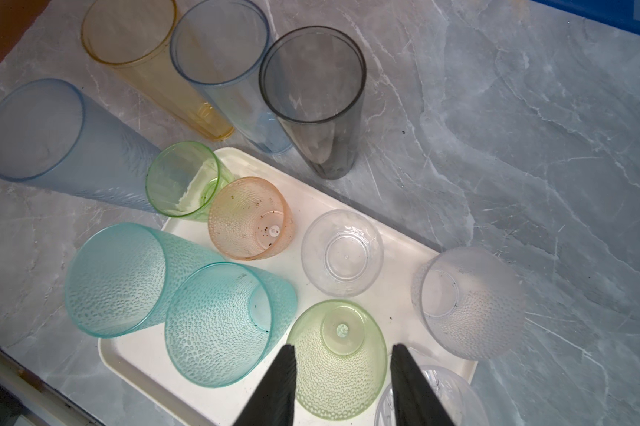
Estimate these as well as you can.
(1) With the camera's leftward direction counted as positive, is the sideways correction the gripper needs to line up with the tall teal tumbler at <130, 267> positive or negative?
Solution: Positive.
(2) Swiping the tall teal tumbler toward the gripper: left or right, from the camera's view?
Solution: Right.
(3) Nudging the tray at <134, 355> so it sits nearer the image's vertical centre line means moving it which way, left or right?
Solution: Right.
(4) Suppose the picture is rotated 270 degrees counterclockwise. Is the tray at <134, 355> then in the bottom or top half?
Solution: Top.
